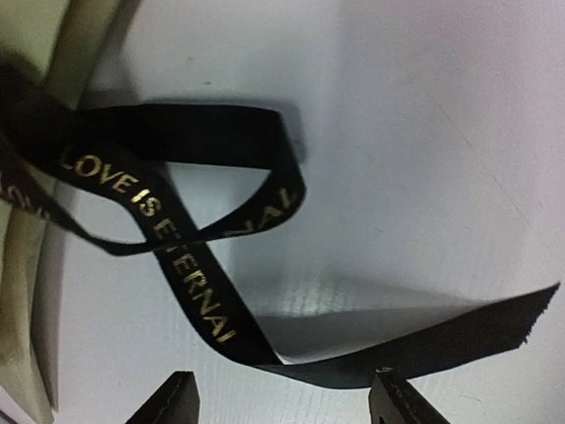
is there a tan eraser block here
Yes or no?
no

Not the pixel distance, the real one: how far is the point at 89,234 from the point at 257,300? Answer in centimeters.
8.8 cm

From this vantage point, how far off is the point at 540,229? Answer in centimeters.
10.6 cm

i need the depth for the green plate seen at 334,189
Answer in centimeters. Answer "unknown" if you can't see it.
unknown

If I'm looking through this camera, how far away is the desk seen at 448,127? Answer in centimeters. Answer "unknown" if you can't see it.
10.8 cm

